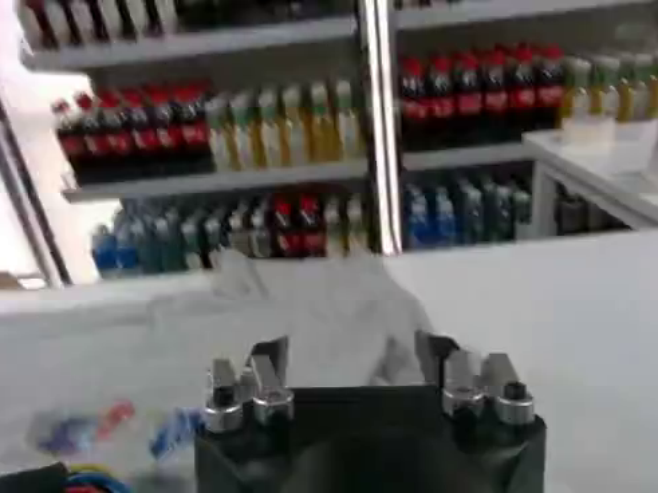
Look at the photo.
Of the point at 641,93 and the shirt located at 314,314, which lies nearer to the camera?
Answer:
For the point at 641,93 versus the shirt located at 314,314, closer to the camera is the shirt located at 314,314.
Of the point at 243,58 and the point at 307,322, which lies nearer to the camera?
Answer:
For the point at 243,58 versus the point at 307,322, closer to the camera is the point at 307,322.
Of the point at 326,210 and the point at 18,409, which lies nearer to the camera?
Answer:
For the point at 326,210 versus the point at 18,409, closer to the camera is the point at 18,409.
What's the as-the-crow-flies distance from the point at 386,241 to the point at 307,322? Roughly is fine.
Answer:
The vector from the point at 386,241 to the point at 307,322 has a length of 819 millimeters.
